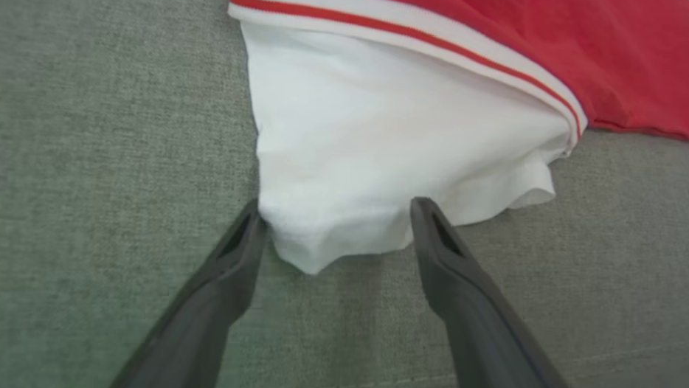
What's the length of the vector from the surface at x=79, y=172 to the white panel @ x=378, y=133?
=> That's roughly 8.8 centimeters.
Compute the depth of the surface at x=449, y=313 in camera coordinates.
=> 7.9 centimeters from the camera.
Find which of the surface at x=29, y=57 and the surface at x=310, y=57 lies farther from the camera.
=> Looks like the surface at x=310, y=57.
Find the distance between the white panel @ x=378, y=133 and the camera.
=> The camera is 12.3 centimeters from the white panel @ x=378, y=133.
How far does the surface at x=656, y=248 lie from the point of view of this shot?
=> Approximately 16.8 centimeters.
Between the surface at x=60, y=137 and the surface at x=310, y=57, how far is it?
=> 8.1 centimeters
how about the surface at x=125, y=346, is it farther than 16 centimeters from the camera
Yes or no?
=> No.
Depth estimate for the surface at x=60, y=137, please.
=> Around 9.0 centimeters.
